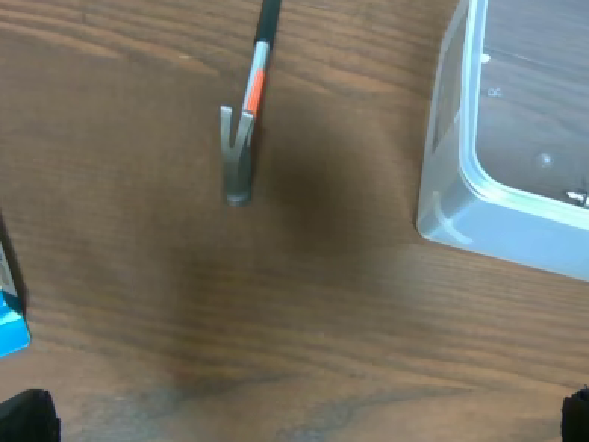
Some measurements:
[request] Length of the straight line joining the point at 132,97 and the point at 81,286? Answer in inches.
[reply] around 4.7 inches
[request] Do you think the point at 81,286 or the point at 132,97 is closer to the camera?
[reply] the point at 81,286
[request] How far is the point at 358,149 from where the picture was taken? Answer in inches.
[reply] around 12.4 inches
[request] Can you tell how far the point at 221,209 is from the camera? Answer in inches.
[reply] around 11.5 inches
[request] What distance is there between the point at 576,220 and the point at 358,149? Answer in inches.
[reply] around 5.6 inches
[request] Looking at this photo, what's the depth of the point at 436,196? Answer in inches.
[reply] around 10.8 inches
